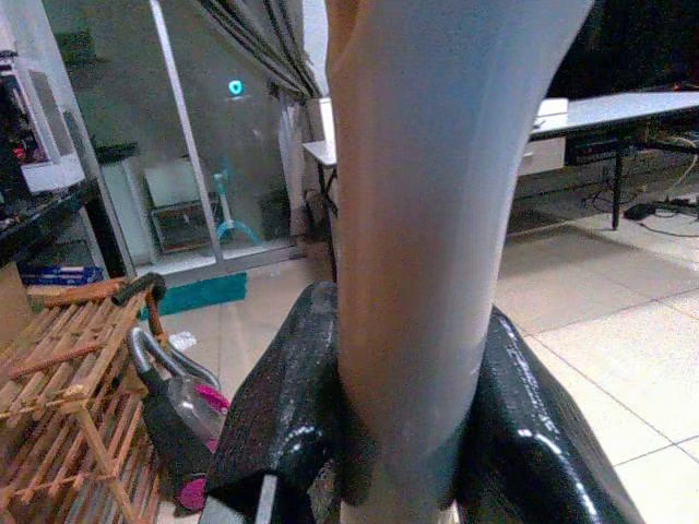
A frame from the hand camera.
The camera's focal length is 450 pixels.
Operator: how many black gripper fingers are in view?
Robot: There are two black gripper fingers.
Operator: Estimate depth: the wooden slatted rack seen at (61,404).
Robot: About 748 mm
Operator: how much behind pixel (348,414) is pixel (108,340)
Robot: About 865 mm
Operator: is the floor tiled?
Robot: Yes, it's tiled.
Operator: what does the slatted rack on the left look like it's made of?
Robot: It looks like it's made of wood.
